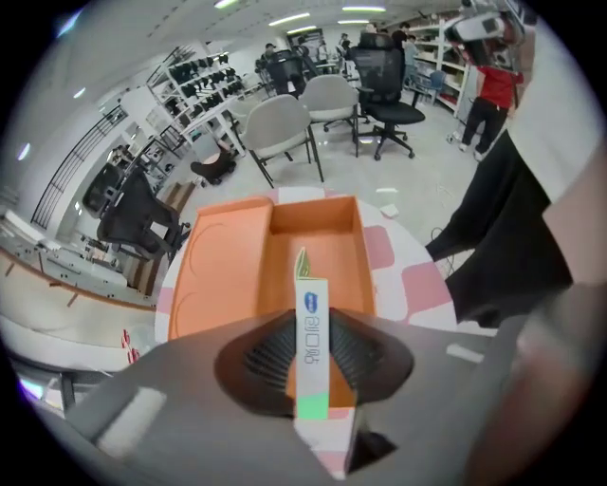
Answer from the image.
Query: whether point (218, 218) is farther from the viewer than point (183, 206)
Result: No.
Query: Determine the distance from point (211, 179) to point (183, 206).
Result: About 657 mm.
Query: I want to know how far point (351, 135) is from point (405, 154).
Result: About 685 mm.
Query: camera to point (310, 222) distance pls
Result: About 211 mm.
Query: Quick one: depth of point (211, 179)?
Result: About 1571 mm.
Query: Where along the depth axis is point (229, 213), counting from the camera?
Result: About 194 mm.
